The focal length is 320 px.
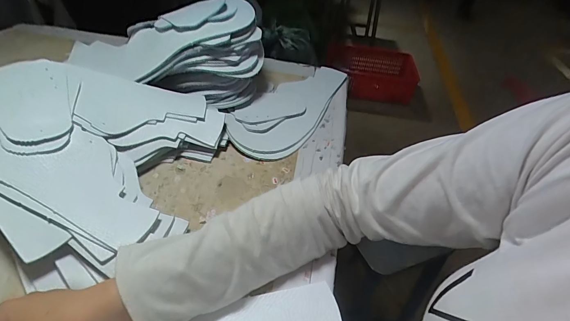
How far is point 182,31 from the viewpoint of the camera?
18.10 inches

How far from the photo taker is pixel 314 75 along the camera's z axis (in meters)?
0.629

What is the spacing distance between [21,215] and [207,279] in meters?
0.194

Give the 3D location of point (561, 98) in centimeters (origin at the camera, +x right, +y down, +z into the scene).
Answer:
(17.8, -4.0, 20.7)

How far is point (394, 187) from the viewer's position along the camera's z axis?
0.276 meters

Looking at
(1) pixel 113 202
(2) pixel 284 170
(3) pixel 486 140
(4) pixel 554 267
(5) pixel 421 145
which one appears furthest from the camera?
(2) pixel 284 170

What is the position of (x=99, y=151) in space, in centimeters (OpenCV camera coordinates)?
(-21.2, -1.0, 36.9)

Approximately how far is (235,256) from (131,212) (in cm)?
12.7

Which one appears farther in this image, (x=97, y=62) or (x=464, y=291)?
(x=97, y=62)

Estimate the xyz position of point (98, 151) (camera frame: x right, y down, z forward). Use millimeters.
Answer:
(-213, -10, 367)

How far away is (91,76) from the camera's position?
40.9 cm

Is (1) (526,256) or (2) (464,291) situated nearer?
(1) (526,256)

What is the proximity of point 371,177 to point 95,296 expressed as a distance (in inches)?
9.58

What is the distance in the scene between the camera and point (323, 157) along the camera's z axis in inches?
18.31

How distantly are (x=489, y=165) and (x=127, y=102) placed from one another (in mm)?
400

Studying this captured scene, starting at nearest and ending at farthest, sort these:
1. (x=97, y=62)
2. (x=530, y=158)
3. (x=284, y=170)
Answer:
(x=530, y=158) < (x=284, y=170) < (x=97, y=62)

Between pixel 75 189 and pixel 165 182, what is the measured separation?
4.13 inches

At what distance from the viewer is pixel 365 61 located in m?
2.032

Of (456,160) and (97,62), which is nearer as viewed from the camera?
(456,160)

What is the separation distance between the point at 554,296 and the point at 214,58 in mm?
437

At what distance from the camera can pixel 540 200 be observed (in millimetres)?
189

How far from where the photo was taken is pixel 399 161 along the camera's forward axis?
0.288 metres

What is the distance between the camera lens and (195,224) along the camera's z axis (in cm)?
37.4
